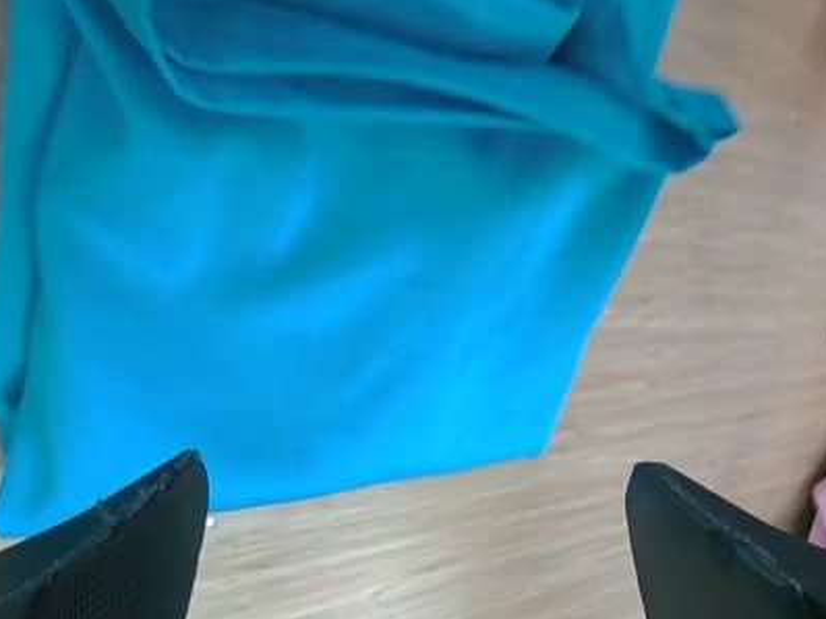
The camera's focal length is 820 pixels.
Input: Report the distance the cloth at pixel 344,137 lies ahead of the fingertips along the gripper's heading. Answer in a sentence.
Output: For the fingertips to be even with the cloth at pixel 344,137, the arm must advance 10.8 cm.
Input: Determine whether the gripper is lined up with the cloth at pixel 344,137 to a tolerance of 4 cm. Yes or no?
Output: Yes
